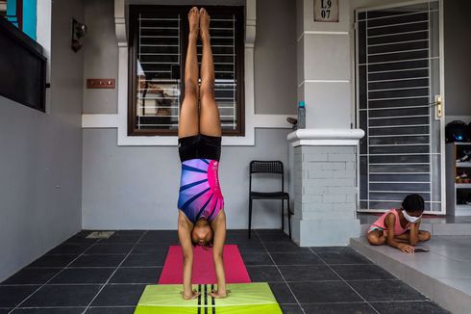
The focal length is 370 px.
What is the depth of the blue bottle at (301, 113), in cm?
398.6
